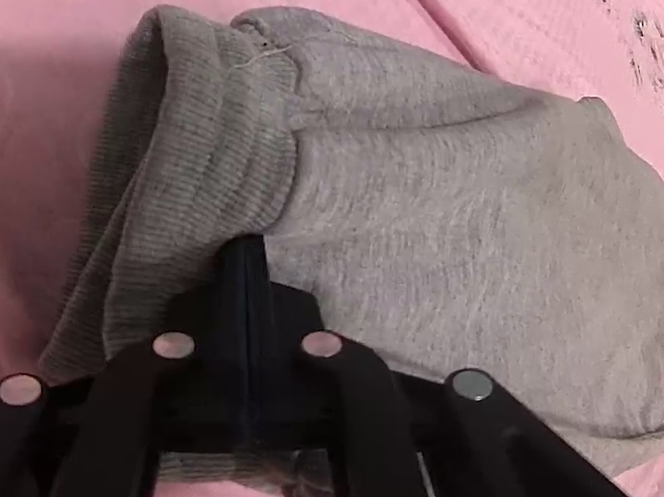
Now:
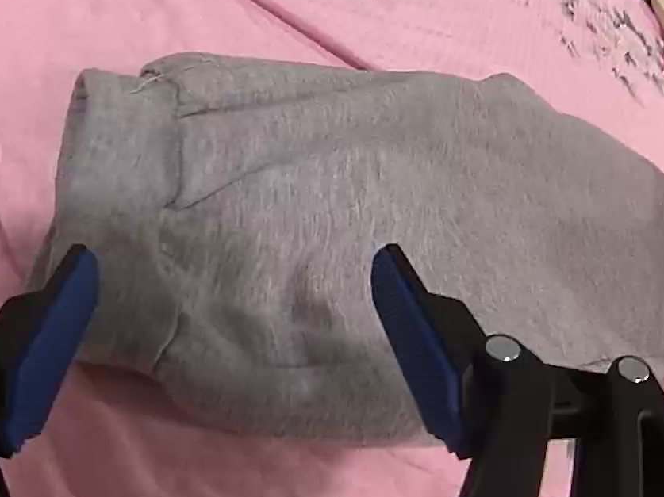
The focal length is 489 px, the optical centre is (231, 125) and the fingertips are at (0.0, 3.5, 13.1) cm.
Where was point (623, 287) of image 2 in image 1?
[645, 361]
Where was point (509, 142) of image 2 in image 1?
[607, 184]
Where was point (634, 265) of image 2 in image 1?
[657, 340]
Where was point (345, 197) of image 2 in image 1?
[460, 251]
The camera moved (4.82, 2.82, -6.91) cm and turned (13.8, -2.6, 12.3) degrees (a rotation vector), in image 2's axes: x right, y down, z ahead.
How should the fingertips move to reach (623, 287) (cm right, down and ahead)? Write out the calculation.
In image 1: (645, 361)
Lens distortion: too large to triangulate
Depth by eye ≈ 19.8 cm
Right of the camera ≈ 22.2 cm
Down from the camera ≈ 9.1 cm
Offset = (right, down, depth) - fingertips = (22.2, 9.1, 19.8) - (0.0, 3.5, 13.1) = (22.2, 5.6, 6.7) cm
Is that point where the fingertips would close? no
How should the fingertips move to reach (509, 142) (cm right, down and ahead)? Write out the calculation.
In image 1: (607, 184)
Lens distortion: too large to triangulate
Depth by eye ≈ 25.3 cm
Right of the camera ≈ 16.3 cm
Down from the camera ≈ 1.0 cm
Offset = (right, down, depth) - fingertips = (16.3, 1.0, 25.3) - (0.0, 3.5, 13.1) = (16.3, -2.5, 12.2) cm
Is that point where the fingertips would close? no
